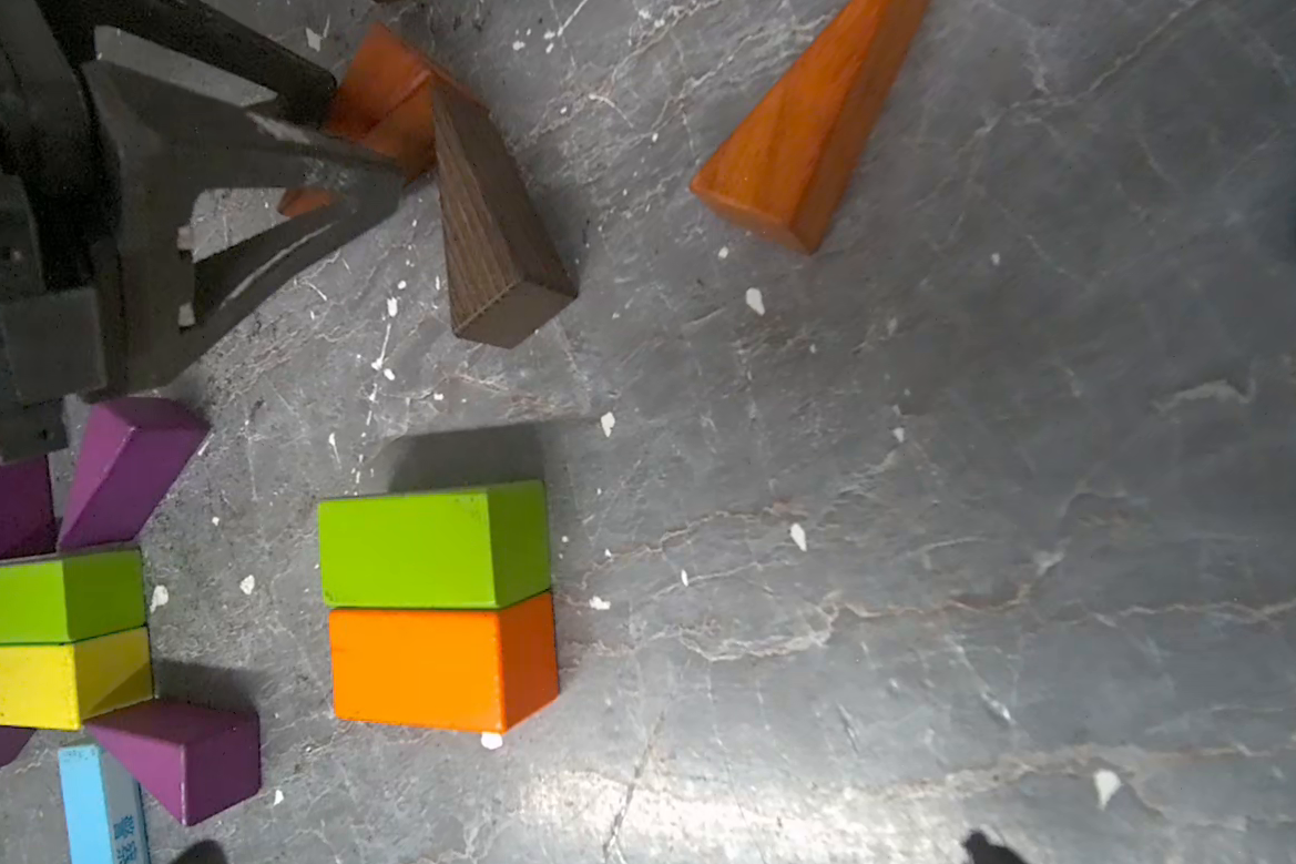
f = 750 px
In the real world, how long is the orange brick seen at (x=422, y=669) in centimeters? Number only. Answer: 6
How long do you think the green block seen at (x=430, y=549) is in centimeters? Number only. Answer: 7
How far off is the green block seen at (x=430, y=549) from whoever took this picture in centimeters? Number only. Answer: 20
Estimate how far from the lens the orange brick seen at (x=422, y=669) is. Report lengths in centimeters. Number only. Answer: 20
